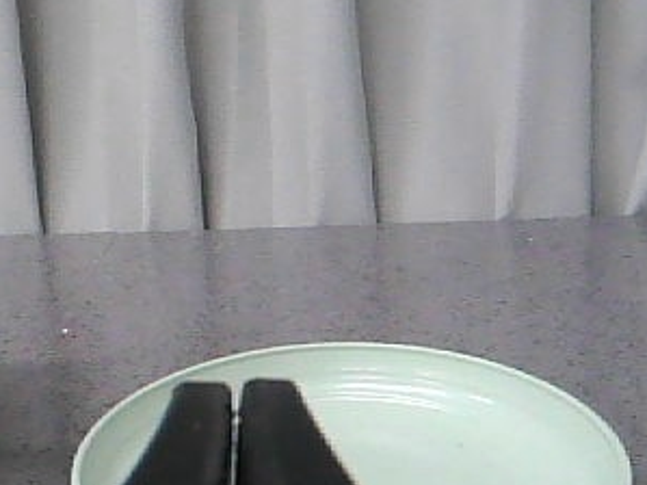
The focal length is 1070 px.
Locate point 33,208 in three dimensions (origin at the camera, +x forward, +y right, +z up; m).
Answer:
(0.789, -0.215, 0.025)

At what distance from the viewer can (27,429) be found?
1.573 feet

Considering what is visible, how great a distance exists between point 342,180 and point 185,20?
16.2 centimetres

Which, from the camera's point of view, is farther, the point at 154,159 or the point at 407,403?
the point at 154,159

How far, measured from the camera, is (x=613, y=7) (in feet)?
2.499

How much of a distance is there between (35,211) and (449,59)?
322mm

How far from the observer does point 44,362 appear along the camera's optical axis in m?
0.550

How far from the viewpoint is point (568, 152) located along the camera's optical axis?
78.3cm

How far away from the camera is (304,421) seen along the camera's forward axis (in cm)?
10.8

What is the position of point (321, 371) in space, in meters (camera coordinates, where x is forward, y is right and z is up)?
(0.483, -0.001, -0.057)

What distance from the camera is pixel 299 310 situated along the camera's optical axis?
2.028 ft

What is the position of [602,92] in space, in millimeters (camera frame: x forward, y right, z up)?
(778, 196, 107)

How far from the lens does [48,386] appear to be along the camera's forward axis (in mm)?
523

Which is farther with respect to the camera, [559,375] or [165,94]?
[165,94]

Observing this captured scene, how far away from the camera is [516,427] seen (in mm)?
433

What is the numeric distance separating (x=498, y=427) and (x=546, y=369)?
103 millimetres

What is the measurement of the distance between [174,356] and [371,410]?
0.446 feet

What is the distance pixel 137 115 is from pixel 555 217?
0.310m

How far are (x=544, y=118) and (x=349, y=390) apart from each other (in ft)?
1.197

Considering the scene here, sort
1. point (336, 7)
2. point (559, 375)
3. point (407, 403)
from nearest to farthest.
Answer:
point (407, 403)
point (559, 375)
point (336, 7)

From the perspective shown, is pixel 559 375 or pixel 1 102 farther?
pixel 1 102

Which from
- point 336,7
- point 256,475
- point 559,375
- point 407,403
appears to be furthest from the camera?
point 336,7

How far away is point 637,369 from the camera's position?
20.89 inches
